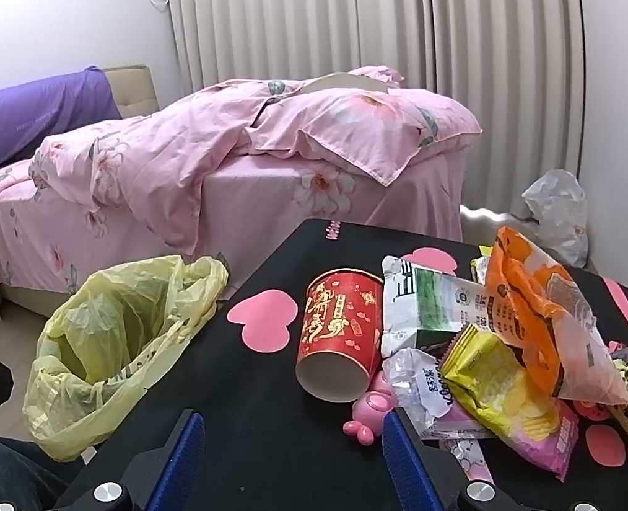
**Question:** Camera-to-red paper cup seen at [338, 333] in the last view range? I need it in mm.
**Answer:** 244 mm

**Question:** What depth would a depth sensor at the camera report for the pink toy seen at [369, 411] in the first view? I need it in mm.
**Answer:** 222 mm

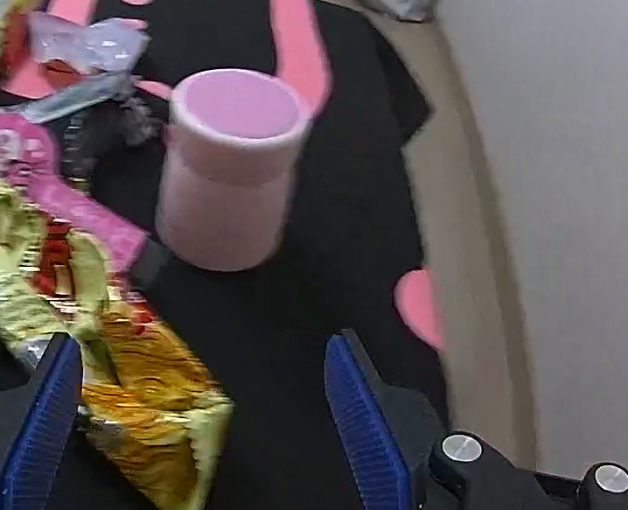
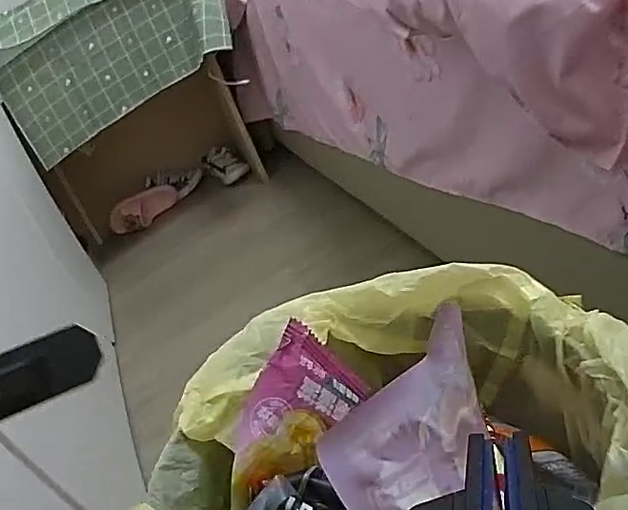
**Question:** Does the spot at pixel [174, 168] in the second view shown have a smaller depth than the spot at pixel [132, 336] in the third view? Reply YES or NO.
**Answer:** YES

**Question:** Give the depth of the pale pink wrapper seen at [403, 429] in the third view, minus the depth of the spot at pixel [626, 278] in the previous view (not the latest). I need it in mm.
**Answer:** -404 mm

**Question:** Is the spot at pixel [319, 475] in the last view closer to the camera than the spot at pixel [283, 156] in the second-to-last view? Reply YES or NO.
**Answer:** NO

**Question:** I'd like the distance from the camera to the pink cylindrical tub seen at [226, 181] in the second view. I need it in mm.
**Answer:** 187 mm

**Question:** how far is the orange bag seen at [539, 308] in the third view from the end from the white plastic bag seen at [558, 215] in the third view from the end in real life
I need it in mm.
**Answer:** 1692 mm

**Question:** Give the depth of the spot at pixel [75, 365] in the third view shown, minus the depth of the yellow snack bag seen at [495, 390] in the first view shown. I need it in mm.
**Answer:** -45 mm

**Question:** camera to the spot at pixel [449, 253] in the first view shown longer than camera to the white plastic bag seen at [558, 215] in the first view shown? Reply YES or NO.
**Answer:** NO

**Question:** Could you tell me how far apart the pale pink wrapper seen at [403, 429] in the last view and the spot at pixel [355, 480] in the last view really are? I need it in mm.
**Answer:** 21 mm

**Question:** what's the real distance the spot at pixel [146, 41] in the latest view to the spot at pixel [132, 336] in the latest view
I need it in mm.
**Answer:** 735 mm

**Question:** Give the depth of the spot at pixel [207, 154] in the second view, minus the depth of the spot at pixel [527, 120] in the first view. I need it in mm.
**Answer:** -1694 mm

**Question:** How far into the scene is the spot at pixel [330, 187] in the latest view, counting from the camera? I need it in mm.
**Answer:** 1537 mm

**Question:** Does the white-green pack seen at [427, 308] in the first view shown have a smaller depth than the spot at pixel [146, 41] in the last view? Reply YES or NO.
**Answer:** YES

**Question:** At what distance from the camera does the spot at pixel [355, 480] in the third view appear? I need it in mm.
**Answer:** 158 mm

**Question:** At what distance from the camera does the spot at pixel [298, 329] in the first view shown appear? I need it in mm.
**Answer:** 330 mm

